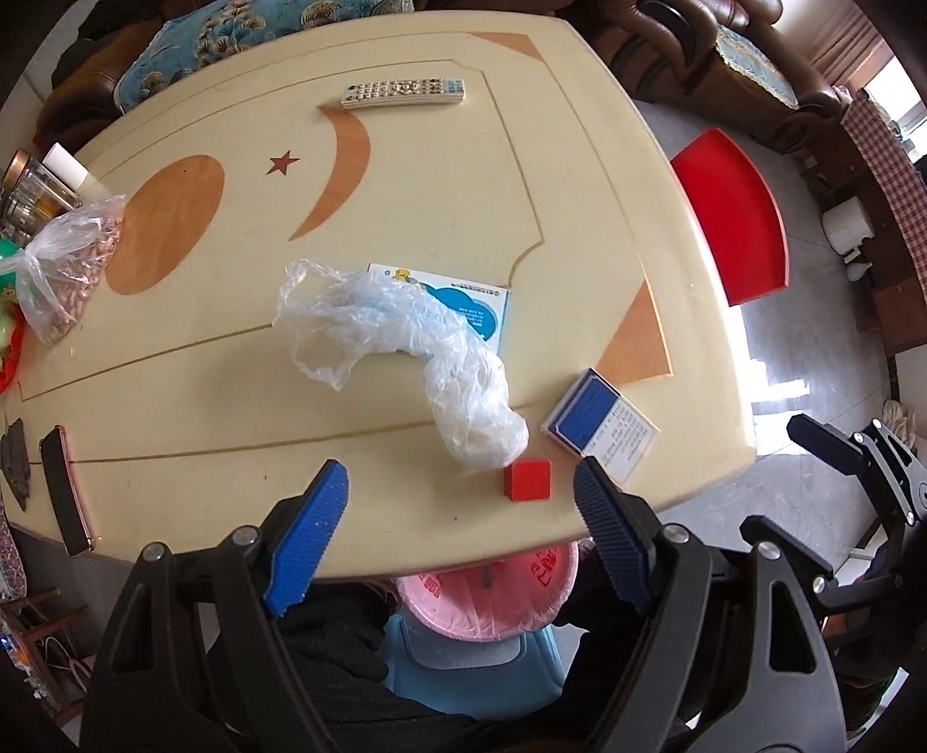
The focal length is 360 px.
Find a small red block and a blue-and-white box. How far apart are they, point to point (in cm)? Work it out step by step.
Small red block: at (526, 479), depth: about 23.9 cm
Blue-and-white box: at (600, 432), depth: about 25.6 cm
Difference in the image plane: about 6.7 cm
Depth difference = 25.6 - 23.9 = 1.7 cm
Straight-line distance = sqrt(difference in the image plane^2 + depth difference^2) = sqrt(6.7^2 + 1.7^2) = 6.9 cm
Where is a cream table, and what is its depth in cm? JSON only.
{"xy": [406, 192], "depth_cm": 30.0}
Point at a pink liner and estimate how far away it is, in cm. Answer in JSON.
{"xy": [493, 597], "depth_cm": 52.6}
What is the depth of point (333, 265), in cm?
28.3
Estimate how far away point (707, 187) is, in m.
0.418
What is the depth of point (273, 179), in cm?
29.3
